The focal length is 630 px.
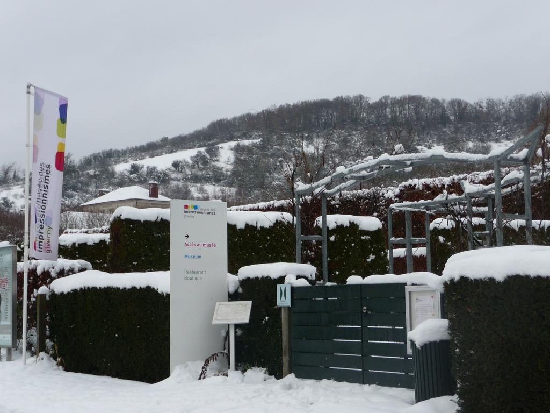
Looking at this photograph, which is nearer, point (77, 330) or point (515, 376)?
point (515, 376)

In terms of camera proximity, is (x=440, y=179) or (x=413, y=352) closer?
(x=413, y=352)

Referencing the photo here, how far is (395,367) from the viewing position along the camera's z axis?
791cm

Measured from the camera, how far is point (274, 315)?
9.45m

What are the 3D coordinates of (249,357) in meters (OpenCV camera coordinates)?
(-0.39, 2.34, 9.72)

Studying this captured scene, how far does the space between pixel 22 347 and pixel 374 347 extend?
7.43m

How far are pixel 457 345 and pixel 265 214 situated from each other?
9.46 m

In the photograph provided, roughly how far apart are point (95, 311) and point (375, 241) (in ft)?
21.3

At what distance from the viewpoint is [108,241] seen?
57.3 feet

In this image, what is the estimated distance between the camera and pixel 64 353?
473 inches

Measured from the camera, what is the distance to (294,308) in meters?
9.21

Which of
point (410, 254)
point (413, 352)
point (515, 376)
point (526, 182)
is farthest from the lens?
point (410, 254)

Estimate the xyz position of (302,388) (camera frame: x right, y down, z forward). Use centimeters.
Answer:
(36, 240, 828)

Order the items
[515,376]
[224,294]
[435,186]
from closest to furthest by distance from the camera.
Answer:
[515,376] → [224,294] → [435,186]

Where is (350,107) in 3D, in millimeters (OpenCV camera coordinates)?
(6442, -8414, 53594)

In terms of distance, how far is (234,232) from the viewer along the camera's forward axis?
14.4 meters

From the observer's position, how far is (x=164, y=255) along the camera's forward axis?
14141 mm

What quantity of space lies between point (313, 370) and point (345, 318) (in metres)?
0.96

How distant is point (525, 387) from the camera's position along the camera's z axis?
5.08m

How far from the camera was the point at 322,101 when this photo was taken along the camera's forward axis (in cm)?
5762

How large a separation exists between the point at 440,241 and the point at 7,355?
11.3m

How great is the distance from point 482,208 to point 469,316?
27.1 ft
